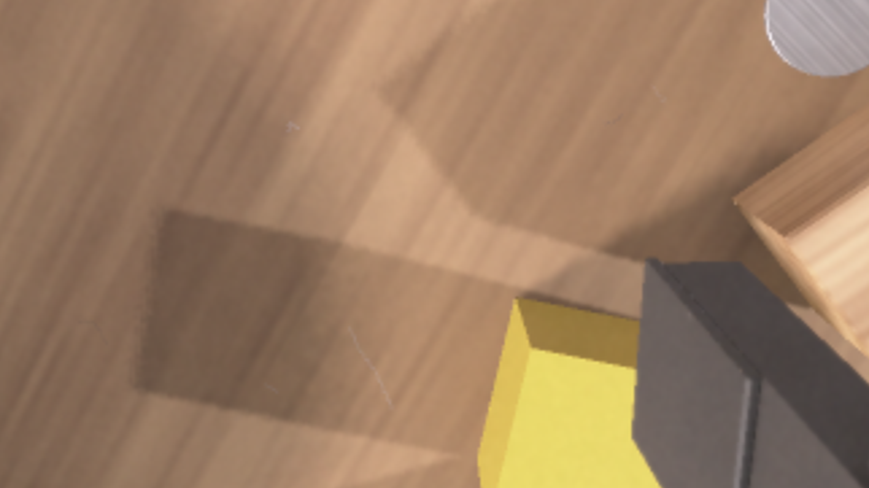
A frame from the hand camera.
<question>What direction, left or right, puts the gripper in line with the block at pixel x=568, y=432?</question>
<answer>right</answer>
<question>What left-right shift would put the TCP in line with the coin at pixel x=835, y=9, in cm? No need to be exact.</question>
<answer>right: 11 cm</answer>
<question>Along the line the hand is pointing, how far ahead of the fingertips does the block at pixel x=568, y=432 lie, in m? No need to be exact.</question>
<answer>0.09 m</answer>
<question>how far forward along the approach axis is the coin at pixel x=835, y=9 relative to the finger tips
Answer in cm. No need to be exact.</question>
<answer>13 cm</answer>
